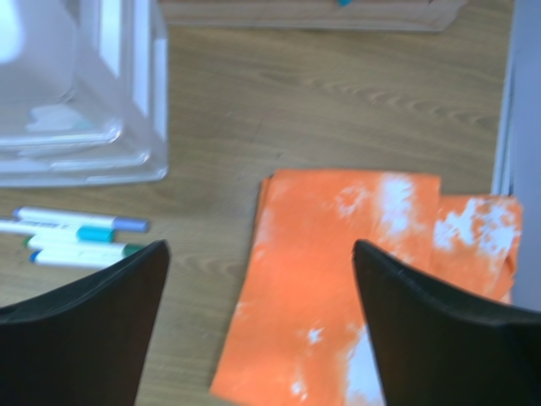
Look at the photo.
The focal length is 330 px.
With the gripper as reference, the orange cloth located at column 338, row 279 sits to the right.
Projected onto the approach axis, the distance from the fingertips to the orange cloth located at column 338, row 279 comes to 0.067 m.
